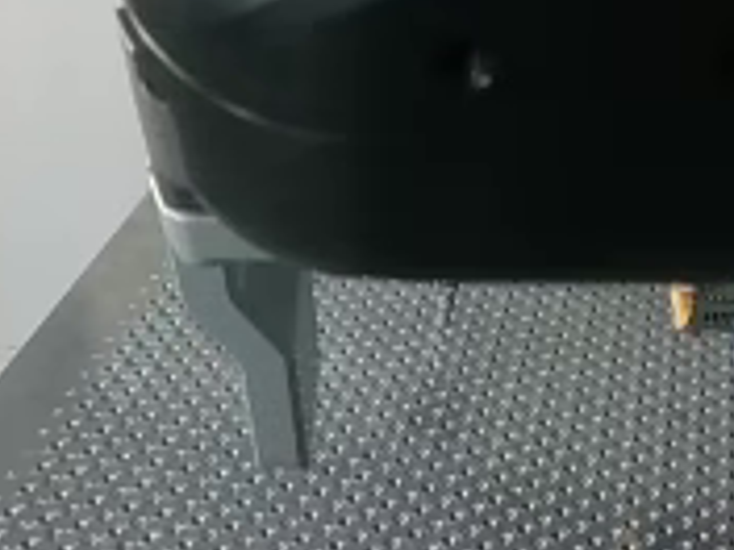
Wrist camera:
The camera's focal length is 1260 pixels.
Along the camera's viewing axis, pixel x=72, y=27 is 64.5 inches out.
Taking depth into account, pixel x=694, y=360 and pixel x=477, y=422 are 6.7 inches apart.
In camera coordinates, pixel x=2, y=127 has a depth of 68.7 inches.
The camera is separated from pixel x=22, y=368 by 32.2 inches.
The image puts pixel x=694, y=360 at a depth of 33.6 inches.
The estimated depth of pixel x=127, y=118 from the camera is 66.5 inches.
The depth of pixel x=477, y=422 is 31.1 inches.
